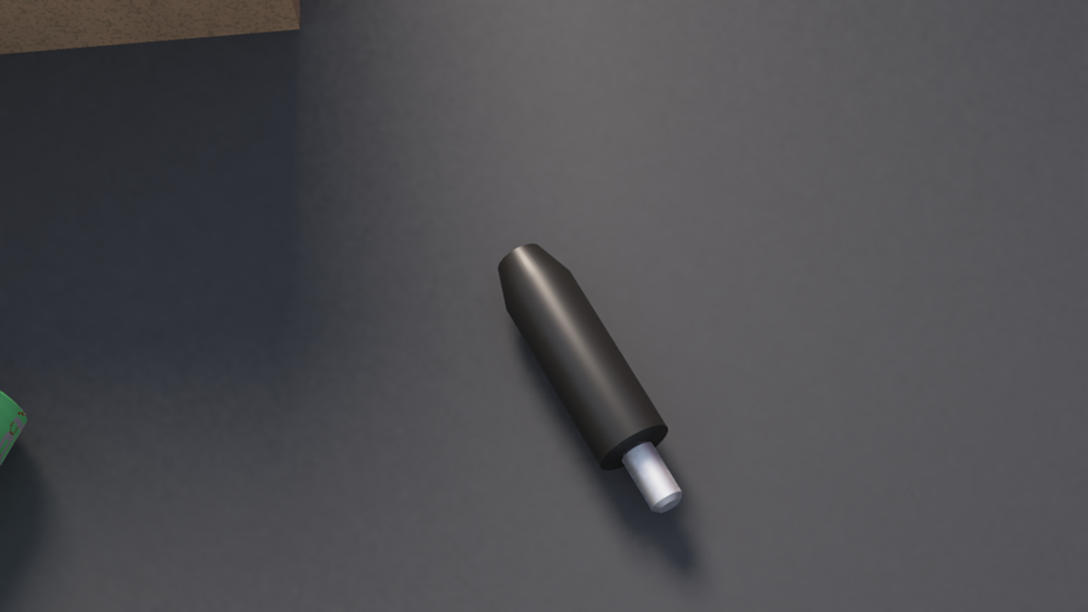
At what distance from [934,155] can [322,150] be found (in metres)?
0.11

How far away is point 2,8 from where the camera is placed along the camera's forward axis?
0.29m

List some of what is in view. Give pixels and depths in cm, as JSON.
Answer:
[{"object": "plug", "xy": [587, 371], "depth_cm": 25.8}]

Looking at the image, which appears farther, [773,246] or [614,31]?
[614,31]

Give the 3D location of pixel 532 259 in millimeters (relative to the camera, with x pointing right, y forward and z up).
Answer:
(-2, 268, 8)

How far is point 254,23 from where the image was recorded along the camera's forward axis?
0.30 meters

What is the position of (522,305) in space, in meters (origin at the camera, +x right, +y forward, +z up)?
(-0.004, 0.265, 0.000)

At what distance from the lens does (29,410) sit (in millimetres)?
272

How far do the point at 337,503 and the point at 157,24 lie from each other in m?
0.10

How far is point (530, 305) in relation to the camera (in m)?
0.26

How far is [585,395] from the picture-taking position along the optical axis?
25.7 cm

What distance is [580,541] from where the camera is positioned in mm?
258

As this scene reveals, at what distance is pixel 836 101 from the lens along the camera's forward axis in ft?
0.96

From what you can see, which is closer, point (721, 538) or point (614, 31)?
point (721, 538)

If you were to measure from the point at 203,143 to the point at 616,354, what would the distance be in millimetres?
88

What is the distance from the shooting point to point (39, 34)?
29.9cm
